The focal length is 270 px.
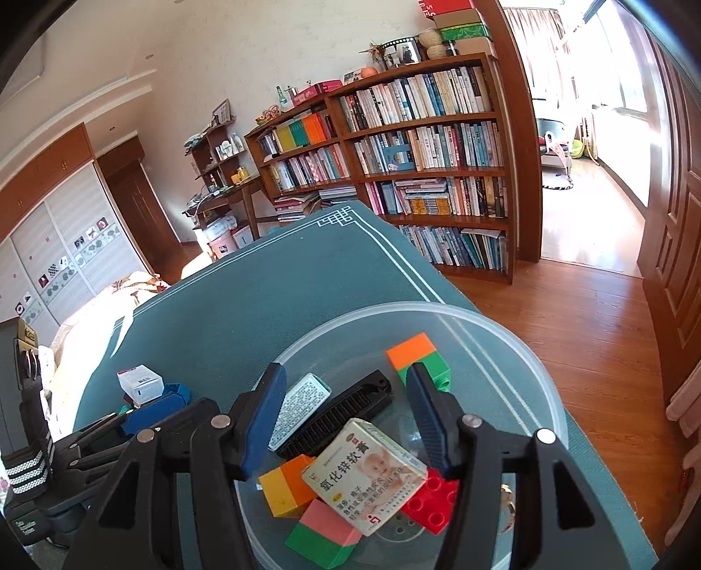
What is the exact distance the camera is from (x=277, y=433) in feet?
0.56

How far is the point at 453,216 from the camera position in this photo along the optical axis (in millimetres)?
1214

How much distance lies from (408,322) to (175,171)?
3.88 metres

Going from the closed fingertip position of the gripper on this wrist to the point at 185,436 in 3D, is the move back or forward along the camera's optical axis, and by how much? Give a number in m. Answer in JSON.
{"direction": "back", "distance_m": 0.060}

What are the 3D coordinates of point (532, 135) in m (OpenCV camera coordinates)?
(0.828, -0.728, 0.811)

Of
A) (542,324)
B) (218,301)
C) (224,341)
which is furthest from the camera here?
(542,324)

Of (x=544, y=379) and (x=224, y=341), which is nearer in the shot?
(x=544, y=379)

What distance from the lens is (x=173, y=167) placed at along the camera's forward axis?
108.47 inches

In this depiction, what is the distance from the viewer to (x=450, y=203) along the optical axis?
3.891 feet

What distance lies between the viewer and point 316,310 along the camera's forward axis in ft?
1.00

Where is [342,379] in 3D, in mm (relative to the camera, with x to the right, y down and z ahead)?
(-2, 65, 216)

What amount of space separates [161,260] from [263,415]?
4749mm

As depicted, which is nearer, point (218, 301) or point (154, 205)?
point (218, 301)

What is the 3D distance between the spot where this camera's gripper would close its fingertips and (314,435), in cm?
7.8

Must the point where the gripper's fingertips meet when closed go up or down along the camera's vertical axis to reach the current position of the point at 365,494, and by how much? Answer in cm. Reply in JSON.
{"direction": "down", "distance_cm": 5.8}

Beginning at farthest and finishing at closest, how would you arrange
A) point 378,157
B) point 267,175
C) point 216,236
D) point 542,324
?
1. point 216,236
2. point 267,175
3. point 378,157
4. point 542,324

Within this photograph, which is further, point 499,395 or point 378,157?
point 378,157

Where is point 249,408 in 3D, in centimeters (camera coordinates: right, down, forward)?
(-3.3, 3.7, 8.3)

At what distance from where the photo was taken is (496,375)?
17.5 cm

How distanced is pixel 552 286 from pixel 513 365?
129.4 cm

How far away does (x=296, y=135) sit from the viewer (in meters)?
1.44

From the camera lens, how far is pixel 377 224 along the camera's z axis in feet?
1.39

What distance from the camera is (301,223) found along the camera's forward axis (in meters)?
0.54

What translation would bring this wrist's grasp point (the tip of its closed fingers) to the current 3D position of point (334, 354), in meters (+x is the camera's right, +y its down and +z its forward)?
(-0.010, 0.009, 0.094)

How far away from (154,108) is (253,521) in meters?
4.19

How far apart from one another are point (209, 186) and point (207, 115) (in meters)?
0.73

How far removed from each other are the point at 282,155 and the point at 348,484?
1.82 m
